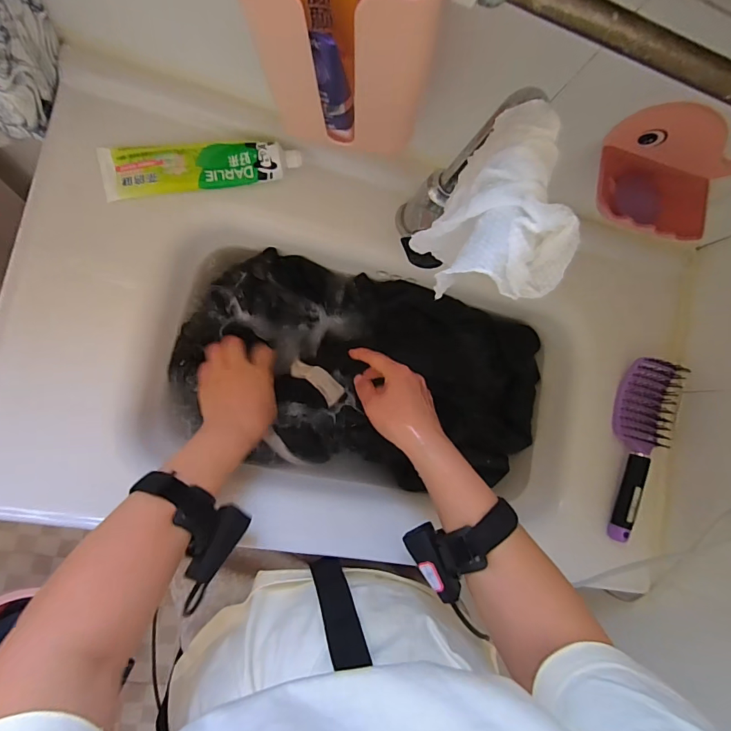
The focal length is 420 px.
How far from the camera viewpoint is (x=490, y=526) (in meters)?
0.36

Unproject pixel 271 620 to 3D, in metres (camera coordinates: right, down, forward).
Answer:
(-0.093, 0.251, 0.401)

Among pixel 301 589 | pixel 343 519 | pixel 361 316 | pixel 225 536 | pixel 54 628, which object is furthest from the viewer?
pixel 361 316

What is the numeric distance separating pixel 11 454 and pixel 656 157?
27.91 inches

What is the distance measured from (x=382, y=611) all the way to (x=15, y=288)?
480mm

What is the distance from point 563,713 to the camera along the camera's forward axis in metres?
0.26

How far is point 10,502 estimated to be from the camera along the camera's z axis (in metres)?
0.40

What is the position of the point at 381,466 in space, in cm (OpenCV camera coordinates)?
(2.0, 13.2, 54.0)

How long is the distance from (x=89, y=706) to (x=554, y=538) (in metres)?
0.51

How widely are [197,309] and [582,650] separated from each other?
0.50 metres

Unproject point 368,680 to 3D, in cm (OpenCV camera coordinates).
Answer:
(0.2, 22.0, 28.5)

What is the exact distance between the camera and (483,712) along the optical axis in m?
0.25

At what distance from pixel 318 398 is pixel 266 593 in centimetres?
22.4

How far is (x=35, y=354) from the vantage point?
16.40 inches

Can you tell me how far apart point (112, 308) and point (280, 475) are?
0.27 metres

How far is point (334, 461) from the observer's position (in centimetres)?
53.2

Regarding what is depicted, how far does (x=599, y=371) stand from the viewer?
0.58 metres

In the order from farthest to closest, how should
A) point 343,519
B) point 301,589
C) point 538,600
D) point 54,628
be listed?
1. point 343,519
2. point 301,589
3. point 538,600
4. point 54,628

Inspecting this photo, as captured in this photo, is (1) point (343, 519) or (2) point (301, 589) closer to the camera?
(2) point (301, 589)

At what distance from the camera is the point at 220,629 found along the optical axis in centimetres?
43.3

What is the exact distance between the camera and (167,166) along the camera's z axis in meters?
0.45

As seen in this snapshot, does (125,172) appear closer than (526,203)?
No

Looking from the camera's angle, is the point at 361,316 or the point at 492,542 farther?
the point at 361,316
